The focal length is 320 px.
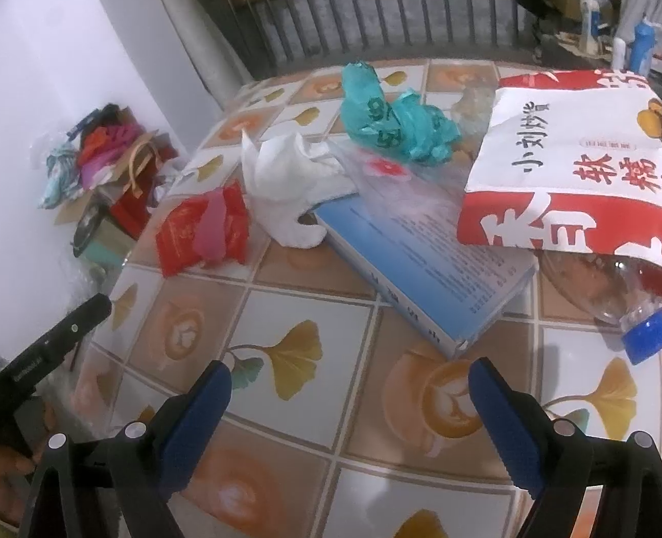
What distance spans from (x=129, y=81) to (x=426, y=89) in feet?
3.658

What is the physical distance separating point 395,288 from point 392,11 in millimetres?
2207

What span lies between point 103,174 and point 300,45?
1759mm

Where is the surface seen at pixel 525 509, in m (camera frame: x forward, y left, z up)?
(0.096, -0.092, -0.116)

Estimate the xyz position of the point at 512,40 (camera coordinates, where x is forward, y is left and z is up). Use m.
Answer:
(1.390, -1.146, 1.522)

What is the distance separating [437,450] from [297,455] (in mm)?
75

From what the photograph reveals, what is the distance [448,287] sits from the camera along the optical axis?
0.150 m

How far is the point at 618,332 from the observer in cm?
12.5

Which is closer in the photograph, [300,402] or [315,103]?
[300,402]

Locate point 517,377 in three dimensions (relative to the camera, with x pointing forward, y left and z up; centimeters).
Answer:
(13.9, -9.8, -5.7)

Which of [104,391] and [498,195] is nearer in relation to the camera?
[498,195]

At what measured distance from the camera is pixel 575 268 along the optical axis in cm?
15.7

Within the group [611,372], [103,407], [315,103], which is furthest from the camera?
[315,103]

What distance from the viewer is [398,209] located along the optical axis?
0.137m

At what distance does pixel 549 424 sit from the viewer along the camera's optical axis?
0.200 feet

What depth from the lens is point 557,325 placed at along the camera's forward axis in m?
0.144

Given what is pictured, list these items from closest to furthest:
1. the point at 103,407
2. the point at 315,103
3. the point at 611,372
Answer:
the point at 611,372, the point at 103,407, the point at 315,103

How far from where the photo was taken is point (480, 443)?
0.127m

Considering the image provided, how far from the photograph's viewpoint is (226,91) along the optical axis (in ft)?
3.951

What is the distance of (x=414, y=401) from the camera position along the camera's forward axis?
0.496 feet

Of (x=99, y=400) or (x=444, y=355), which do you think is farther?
(x=99, y=400)

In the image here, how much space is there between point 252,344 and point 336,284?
6.9cm

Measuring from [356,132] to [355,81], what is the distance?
34mm
